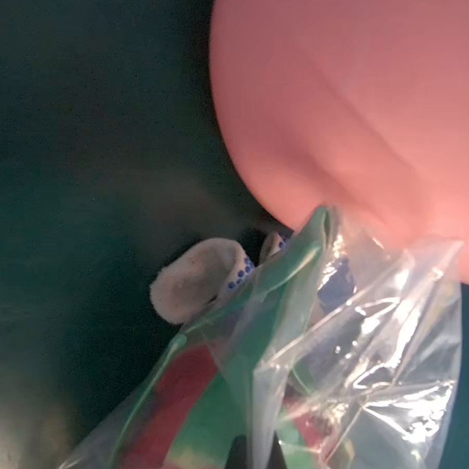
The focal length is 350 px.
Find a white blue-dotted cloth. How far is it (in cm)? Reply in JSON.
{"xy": [191, 276], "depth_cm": 16.9}
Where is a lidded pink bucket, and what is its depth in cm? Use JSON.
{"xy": [462, 92], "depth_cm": 8.7}
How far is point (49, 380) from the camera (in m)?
0.14
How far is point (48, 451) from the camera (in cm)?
14.9
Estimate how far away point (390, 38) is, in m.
0.09
